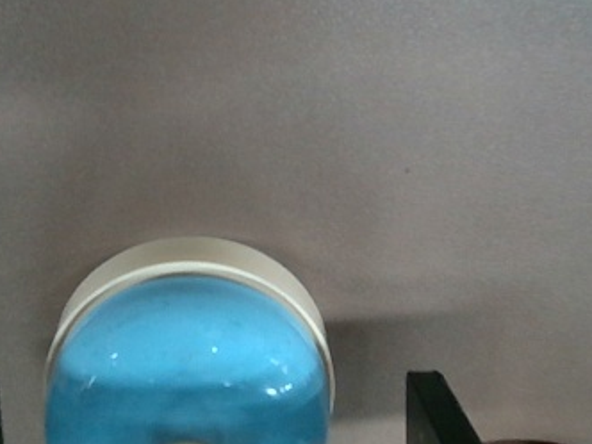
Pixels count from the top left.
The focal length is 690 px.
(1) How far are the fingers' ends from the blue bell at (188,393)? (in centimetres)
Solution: 4.1
